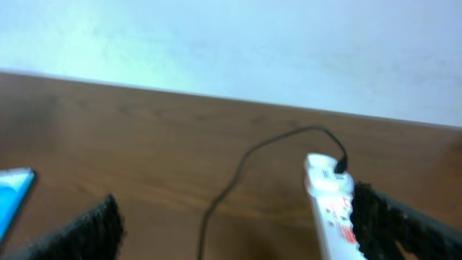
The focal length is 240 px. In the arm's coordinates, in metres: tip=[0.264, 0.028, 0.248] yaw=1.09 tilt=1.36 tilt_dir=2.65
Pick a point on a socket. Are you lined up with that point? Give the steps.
Socket: at (332, 206)
Where the gripper would land, going straight down: below the image
Offset right in the image ≈ 0.180 m
Offset up in the image ≈ 0.171 m
Image right, in the arm's axes = (cos(yaw), sin(yaw)) = (cos(1.09), sin(1.09)) = (0.462, 0.887)
Image up, in the arm's axes = (-sin(yaw), cos(yaw)) = (-0.887, 0.462)
Move = offset right · image right + offset up · image up = 0.180 · (0.462, 0.887) + 0.171 · (-0.887, 0.462) = (-0.069, 0.239) m
New position = tip + move = (0.264, 0.028) + (-0.069, 0.239) = (0.195, 0.267) m
Length of the move = √((-0.069)² + 0.239²) = 0.249 m
Lined up (within 0.02 m)? 0.249 ≥ 0.02, so no
